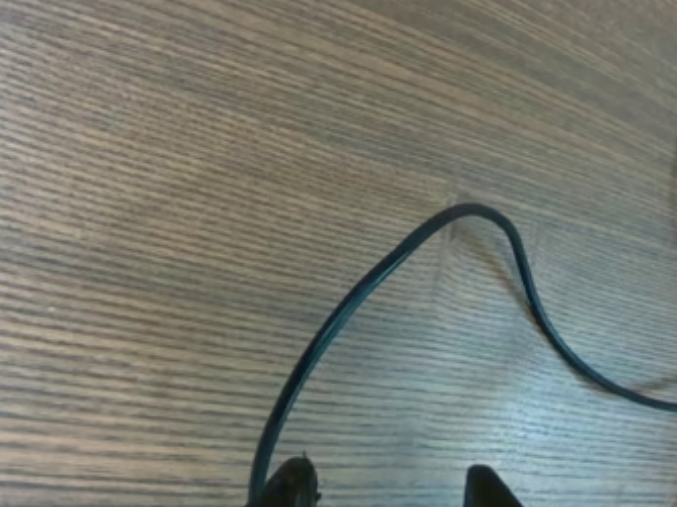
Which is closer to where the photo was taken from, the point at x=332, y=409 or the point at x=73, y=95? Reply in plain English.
Of the point at x=332, y=409 and the point at x=73, y=95, the one in front from the camera's view is the point at x=73, y=95.

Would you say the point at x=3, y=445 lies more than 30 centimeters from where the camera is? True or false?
False.

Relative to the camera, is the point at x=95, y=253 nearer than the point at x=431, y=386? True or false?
True.

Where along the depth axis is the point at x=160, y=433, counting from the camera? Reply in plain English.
The camera sees the point at x=160, y=433 at a depth of 16.7 centimeters.

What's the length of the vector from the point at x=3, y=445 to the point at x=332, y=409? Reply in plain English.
Taking depth into account, the point at x=3, y=445 and the point at x=332, y=409 are 8.1 centimeters apart.

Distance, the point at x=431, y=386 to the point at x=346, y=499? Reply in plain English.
Measured point to point, the point at x=431, y=386 and the point at x=346, y=499 are 4.2 centimeters apart.

